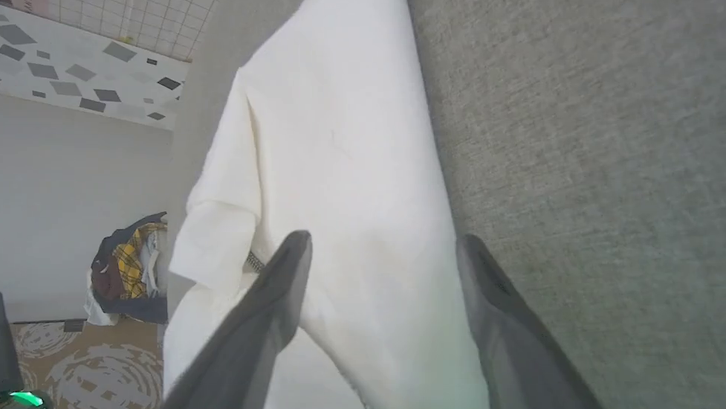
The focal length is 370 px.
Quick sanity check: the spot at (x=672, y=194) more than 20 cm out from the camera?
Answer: nope
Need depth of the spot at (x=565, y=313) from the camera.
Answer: 10.2 cm from the camera.
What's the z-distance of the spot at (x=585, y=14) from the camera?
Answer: 10.1 cm or so.
